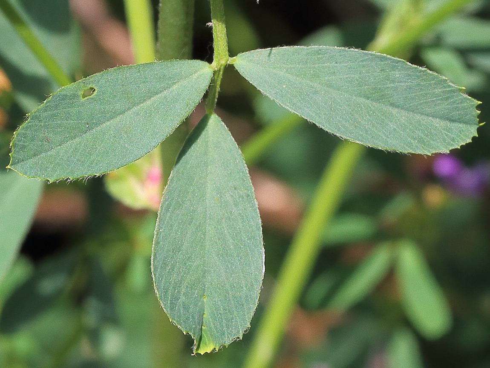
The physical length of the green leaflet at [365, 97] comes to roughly 2.4 centimetres.
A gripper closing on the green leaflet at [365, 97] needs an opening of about 0.9 centimetres.
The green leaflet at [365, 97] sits 8.8 centimetres from the camera.
